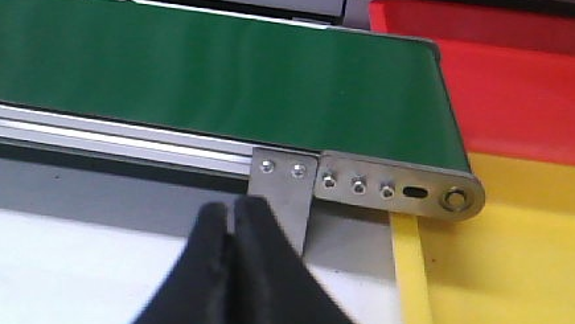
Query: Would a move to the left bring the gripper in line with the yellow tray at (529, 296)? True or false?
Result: false
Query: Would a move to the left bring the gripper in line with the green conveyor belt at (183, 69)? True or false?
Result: true
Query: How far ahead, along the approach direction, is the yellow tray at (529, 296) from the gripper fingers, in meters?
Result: 0.18 meters
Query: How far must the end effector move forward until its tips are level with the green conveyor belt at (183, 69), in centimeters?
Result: 26 centimeters
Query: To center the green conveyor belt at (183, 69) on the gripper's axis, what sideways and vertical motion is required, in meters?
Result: left 0.03 meters and down 0.06 meters
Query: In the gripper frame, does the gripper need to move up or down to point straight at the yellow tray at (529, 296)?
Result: down
